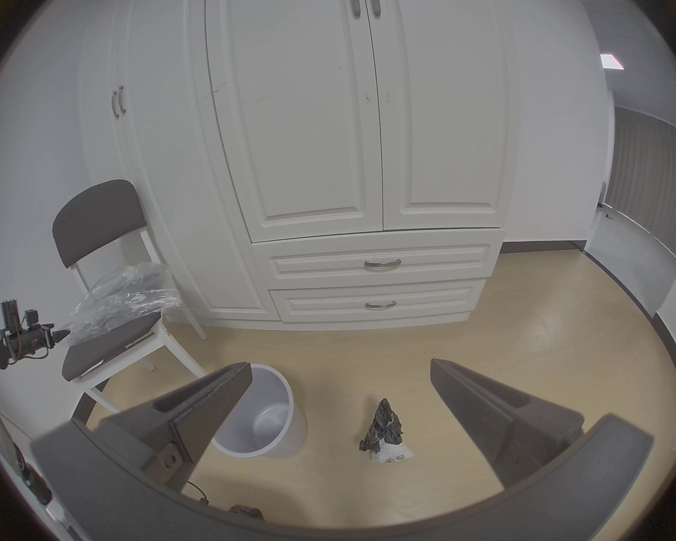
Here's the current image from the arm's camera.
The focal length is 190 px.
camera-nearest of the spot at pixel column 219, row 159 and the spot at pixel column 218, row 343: The spot at pixel column 219, row 159.
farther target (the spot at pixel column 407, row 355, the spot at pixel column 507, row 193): The spot at pixel column 407, row 355.
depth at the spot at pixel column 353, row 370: 66 cm.
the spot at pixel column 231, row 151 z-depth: 42 cm.
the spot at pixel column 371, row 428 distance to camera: 41 cm.
